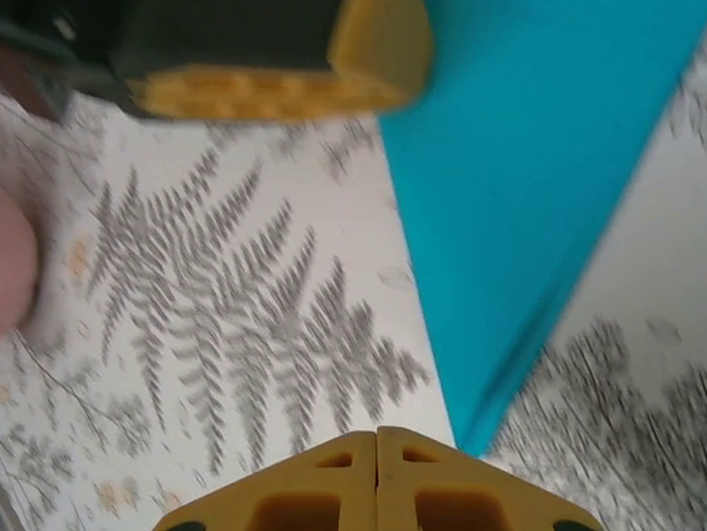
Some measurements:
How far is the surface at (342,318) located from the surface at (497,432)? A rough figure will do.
51 mm
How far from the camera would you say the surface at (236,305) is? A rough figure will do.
179 mm
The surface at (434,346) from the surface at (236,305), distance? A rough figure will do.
71 mm
